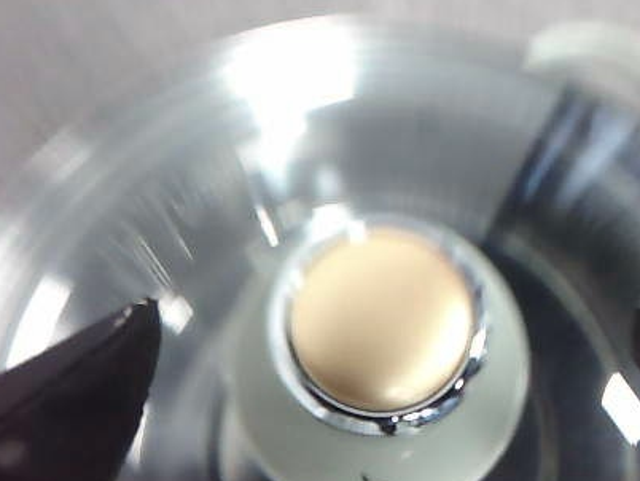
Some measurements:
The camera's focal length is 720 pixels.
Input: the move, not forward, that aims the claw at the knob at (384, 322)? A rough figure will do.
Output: Left 0 centimeters, down 1 centimeter.
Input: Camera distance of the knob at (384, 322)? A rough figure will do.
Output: 15 centimeters.
